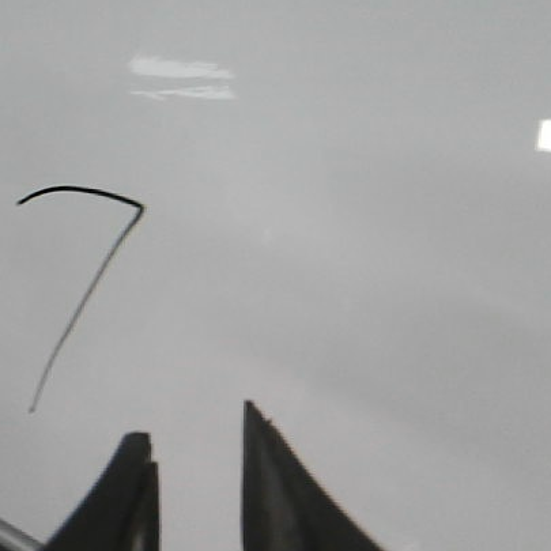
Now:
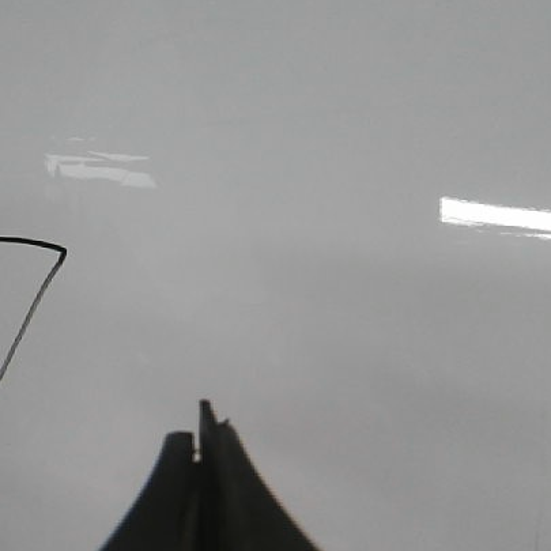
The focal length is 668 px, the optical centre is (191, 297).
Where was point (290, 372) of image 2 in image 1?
[375, 364]
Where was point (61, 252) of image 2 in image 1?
[139, 208]
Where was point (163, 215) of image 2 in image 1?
[251, 180]
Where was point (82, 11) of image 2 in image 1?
out of view
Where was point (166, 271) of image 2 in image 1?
[249, 241]
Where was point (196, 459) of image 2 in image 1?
on the gripper
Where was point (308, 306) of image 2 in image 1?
[403, 297]
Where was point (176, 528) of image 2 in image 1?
on the gripper
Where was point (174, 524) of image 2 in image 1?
on the gripper
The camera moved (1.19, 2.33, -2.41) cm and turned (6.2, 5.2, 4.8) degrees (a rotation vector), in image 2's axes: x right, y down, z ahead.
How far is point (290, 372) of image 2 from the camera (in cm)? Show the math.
Same point in image 1: (375, 364)
Lens distortion: small
Corrected for the turn = (375, 364) rotated by (-6.2, -5.2, -4.8) degrees = (321, 423)
Parallax in y = 423 − 372 = 51 px
Pixels from centre = 423 − 297 = 126 px
Depth = (focal length × move down − pixels from centre × move ahead) / parallax = (668 × 2.33 − 126 × (-2.41)) / 51 = (1556.44 − (-303.66)) / 51 = 1860.1 / 51 = 36.5 cm
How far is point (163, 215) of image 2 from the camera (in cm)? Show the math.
Same point in image 1: (251, 180)
Lens distortion: small
Corrected for the turn = (251, 180) rotated by (-6.2, -5.2, -4.8) degrees = (183, 252)
Parallax in y = 252 − 215 = 37 px
Pixels from centre = 252 − 297 = -45 px
Depth = (focal length × move down − pixels from centre × move ahead) / parallax = (668 × 2.33 − (-45) × (-2.41)) / 37 = (1556.44 − 108.45) / 37 = 1447.99 / 37 = 39.1 cm
